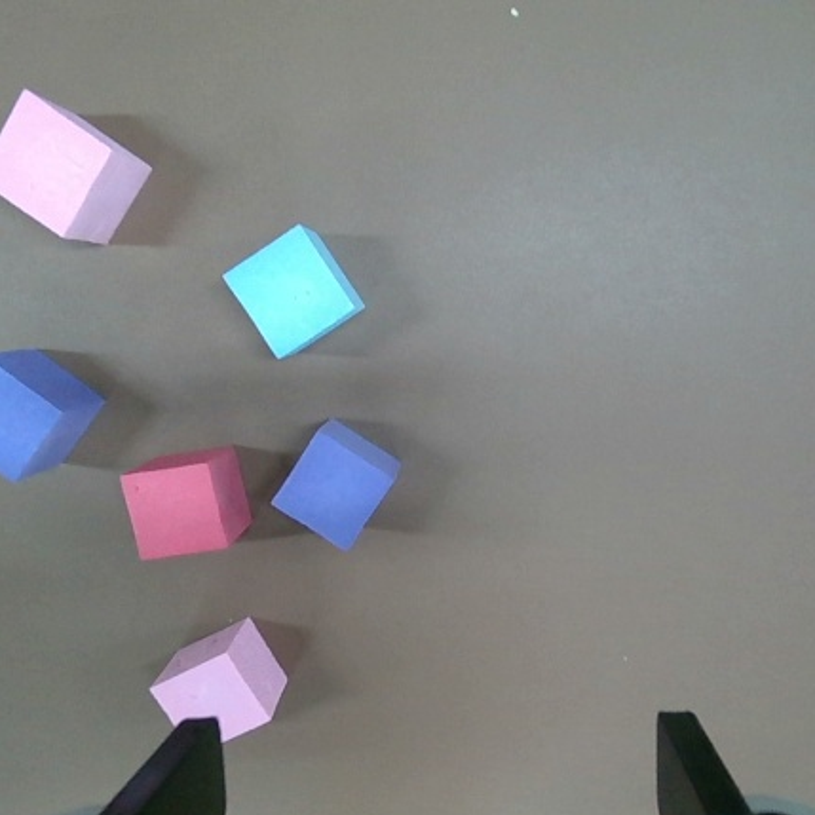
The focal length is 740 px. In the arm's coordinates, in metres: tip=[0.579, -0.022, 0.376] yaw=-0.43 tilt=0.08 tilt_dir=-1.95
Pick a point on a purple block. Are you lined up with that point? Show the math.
Purple block: pixel (225, 675)
Where the gripper would land: (466, 440)
Error right in the image: about -0.170 m
Error up in the image: about -0.152 m
Image right, in the arm's axes = (cos(yaw), sin(yaw)) = (cos(-0.43), sin(-0.43)) = (0.909, -0.417)
Image up, in the arm's axes = (-sin(yaw), cos(yaw)) = (0.417, 0.909)
Move = error right * image right + error up * image up = -0.170 * (0.909, -0.417) + (-0.152) * (0.417, 0.909) = (-0.218, -0.067) m
New position = tip + move = (0.579, -0.022) + (-0.218, -0.067) = (0.361, -0.089) m
Length of the move = sqrt((-0.218)^2 + (-0.067)^2) = 0.228 m
Lined up (within 0.02 m)? 0.228 >= 0.02, so no
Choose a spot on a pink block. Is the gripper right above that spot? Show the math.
Pink block: pixel (52, 162)
Where the gripper would land: (466, 440)
Error right in the image: about -0.243 m
Error up in the image: about 0.184 m
Image right, in the arm's axes = (cos(yaw), sin(yaw)) = (cos(-0.43), sin(-0.43)) = (0.909, -0.417)
Image up, in the arm's axes = (-sin(yaw), cos(yaw)) = (0.417, 0.909)
Move = error right * image right + error up * image up = -0.243 * (0.909, -0.417) + 0.184 * (0.417, 0.909) = (-0.144, 0.269) m
New position = tip + move = (0.579, -0.022) + (-0.144, 0.269) = (0.435, 0.247) m
Length of the move = sqrt((-0.144)^2 + 0.269^2) = 0.305 m
Lined up (within 0.02 m)? 0.305 >= 0.02, so no
